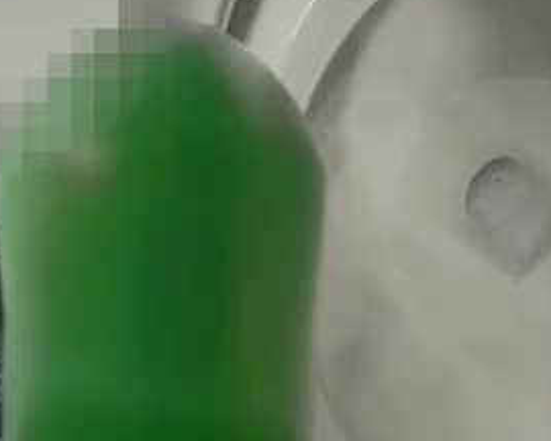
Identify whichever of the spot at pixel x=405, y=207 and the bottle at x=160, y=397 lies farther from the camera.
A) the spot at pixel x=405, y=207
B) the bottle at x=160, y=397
A

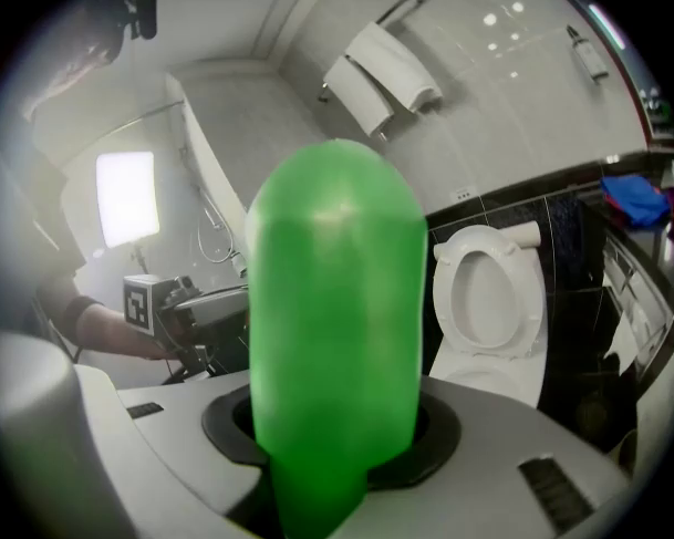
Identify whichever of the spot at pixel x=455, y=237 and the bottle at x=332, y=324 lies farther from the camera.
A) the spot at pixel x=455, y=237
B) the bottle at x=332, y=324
A

